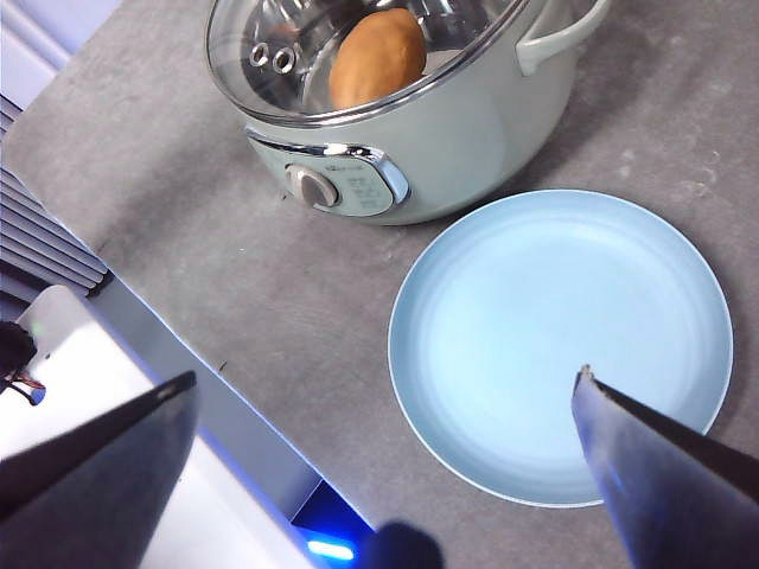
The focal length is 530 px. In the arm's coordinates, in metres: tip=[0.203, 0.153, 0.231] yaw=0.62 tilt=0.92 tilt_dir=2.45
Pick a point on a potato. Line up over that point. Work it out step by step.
Potato: at (381, 58)
Going straight down, the gripper lands at: (499, 497)
Gap right in the picture ~ -0.041 m
Gap up in the picture ~ 0.264 m
Picture right, in the arm's axes = (cos(yaw), sin(yaw)) = (cos(0.62), sin(0.62)) = (0.814, 0.581)
Picture up, in the arm's axes = (-sin(yaw), cos(yaw)) = (-0.581, 0.814)
Move = gap right * picture right + gap up * picture up = -0.041 * (0.814, 0.581) + 0.264 * (-0.581, 0.814) = (-0.187, 0.191) m
Goal = tip + move = (0.203, 0.153) + (-0.187, 0.191) = (0.016, 0.344) m
Length of the move = sqrt((-0.187)**2 + 0.191**2) = 0.267 m
Lined up to begin with (within 0.02 m)? 0.267 >= 0.02, so no
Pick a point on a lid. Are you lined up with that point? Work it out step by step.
Lid: at (269, 48)
Going straight down, the gripper lands at: (499, 497)
Gap right in the picture ~ -0.130 m
Gap up in the picture ~ 0.307 m
Picture right, in the arm's axes = (cos(yaw), sin(yaw)) = (cos(0.62), sin(0.62)) = (0.814, 0.581)
Picture up, in the arm's axes = (-sin(yaw), cos(yaw)) = (-0.581, 0.814)
Move = gap right * picture right + gap up * picture up = -0.130 * (0.814, 0.581) + 0.307 * (-0.581, 0.814) = (-0.284, 0.174) m
Goal = tip + move = (0.203, 0.153) + (-0.284, 0.174) = (-0.081, 0.327) m
Length of the move = sqrt((-0.284)**2 + 0.174**2) = 0.333 m
Lined up (within 0.02 m)? 0.333 >= 0.02, so no
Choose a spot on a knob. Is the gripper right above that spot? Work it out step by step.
Knob: at (312, 189)
Going straight down, the gripper lands at: (499, 497)
Gap right in the picture ~ -0.096 m
Gap up in the picture ~ 0.185 m
Picture right, in the arm's axes = (cos(yaw), sin(yaw)) = (cos(0.62), sin(0.62)) = (0.814, 0.581)
Picture up, in the arm's axes = (-sin(yaw), cos(yaw)) = (-0.581, 0.814)
Move = gap right * picture right + gap up * picture up = -0.096 * (0.814, 0.581) + 0.185 * (-0.581, 0.814) = (-0.186, 0.095) m
Goal = tip + move = (0.203, 0.153) + (-0.186, 0.095) = (0.017, 0.248) m
Length of the move = sqrt((-0.186)**2 + 0.095**2) = 0.209 m
Lined up (within 0.02 m)? 0.209 >= 0.02, so no
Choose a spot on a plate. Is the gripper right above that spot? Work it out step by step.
Plate: at (552, 281)
Going straight down, the gripper lands at: (499, 497)
Gap right in the picture ~ 0.048 m
Gap up in the picture ~ 0.136 m
Picture right, in the arm's axes = (cos(yaw), sin(yaw)) = (cos(0.62), sin(0.62)) = (0.814, 0.581)
Picture up, in the arm's axes = (-sin(yaw), cos(yaw)) = (-0.581, 0.814)
Move = gap right * picture right + gap up * picture up = 0.048 * (0.814, 0.581) + 0.136 * (-0.581, 0.814) = (-0.040, 0.139) m
Goal = tip + move = (0.203, 0.153) + (-0.040, 0.139) = (0.163, 0.292) m
Length of the move = sqrt((-0.040)**2 + 0.139**2) = 0.145 m
Lined up (within 0.02 m)? 0.145 >= 0.02, so no
